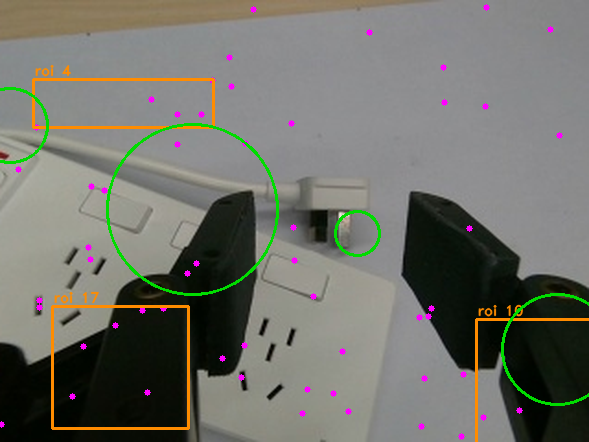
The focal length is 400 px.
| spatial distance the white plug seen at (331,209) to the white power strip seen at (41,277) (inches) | 5 |
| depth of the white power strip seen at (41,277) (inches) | 7 |
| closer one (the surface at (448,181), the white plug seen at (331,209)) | white plug seen at (331,209) |
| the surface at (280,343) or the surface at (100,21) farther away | surface at (100,21) |
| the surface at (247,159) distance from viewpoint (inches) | 9 |
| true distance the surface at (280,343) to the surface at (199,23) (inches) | 9 |
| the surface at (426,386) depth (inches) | 8 |
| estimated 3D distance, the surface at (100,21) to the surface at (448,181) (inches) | 10 |
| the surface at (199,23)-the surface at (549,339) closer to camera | surface at (549,339) |
